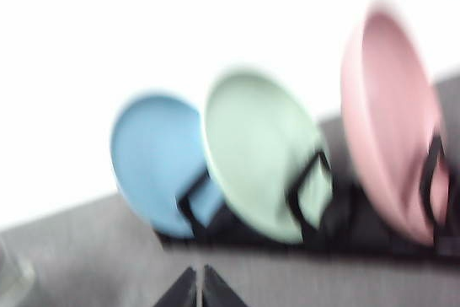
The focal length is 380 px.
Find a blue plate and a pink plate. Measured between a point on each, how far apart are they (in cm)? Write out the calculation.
Blue plate: pixel (157, 150), depth ≈ 53.8 cm
Pink plate: pixel (391, 113), depth ≈ 37.6 cm
Offset across the image ≈ 24.7 cm
Depth offset = 53.8 - 37.6 = 16.2 cm
Total distance = sqrt(offset across the image^2 + depth offset^2) = sqrt(24.7^2 + 16.2^2) = 29.5 cm
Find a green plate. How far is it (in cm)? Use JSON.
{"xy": [262, 137], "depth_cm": 45.7}
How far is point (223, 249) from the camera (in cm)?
48.7
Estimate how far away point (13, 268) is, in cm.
39.8
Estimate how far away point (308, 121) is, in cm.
48.6
